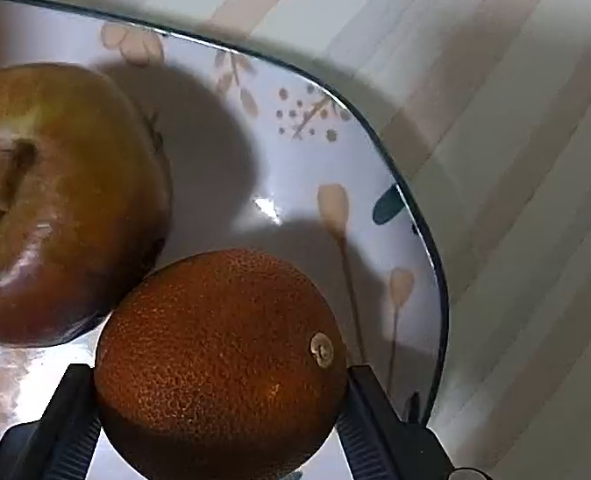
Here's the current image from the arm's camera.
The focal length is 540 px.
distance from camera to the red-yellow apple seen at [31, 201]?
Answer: Roughly 92 mm.
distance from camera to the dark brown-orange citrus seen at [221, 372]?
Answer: Roughly 91 mm.
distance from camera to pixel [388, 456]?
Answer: Roughly 84 mm.
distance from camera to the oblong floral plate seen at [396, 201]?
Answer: Roughly 127 mm.
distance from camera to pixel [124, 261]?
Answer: Roughly 105 mm.
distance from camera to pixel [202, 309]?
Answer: Roughly 96 mm.
